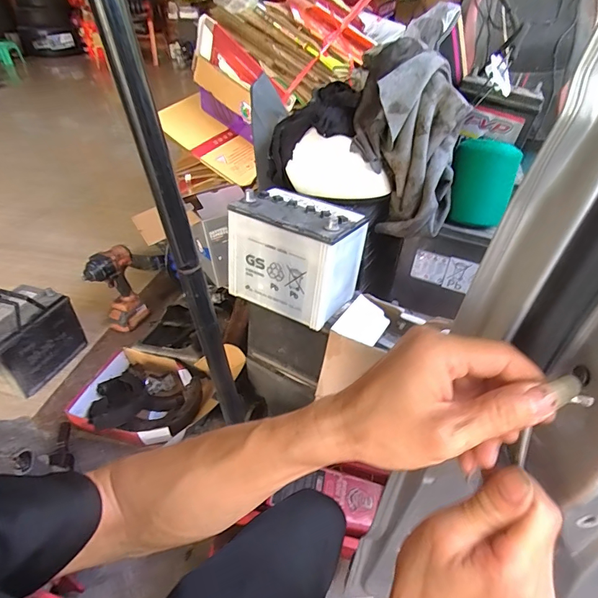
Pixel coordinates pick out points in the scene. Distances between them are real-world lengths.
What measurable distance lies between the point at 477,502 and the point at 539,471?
75 mm

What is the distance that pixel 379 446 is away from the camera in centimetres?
22.2

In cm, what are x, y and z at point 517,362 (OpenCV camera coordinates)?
(12.0, 3.5, 21.1)

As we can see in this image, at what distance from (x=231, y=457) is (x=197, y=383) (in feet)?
2.869

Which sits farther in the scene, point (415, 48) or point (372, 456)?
point (415, 48)

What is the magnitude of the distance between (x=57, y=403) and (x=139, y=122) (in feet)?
3.102

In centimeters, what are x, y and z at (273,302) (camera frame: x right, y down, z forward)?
(-5.0, 0.9, 80.4)

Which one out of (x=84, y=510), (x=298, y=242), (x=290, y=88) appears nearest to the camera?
(x=84, y=510)

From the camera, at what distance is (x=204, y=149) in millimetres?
1364

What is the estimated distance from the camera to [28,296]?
1109mm

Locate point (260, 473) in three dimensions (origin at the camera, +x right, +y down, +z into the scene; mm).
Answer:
(-26, 124, 277)

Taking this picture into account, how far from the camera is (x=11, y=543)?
0.249m

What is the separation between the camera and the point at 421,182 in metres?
0.763

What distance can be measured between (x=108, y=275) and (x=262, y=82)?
0.700 metres

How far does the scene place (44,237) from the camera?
168.0 centimetres

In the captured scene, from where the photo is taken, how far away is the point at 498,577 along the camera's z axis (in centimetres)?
19.4

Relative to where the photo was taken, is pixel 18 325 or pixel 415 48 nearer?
pixel 415 48

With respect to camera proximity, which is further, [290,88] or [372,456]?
[290,88]

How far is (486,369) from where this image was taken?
21.3cm

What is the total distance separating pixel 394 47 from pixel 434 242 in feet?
1.243

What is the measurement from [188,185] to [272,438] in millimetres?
1349

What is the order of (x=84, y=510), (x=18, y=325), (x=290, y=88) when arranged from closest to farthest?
(x=84, y=510) < (x=18, y=325) < (x=290, y=88)

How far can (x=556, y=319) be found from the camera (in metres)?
0.232
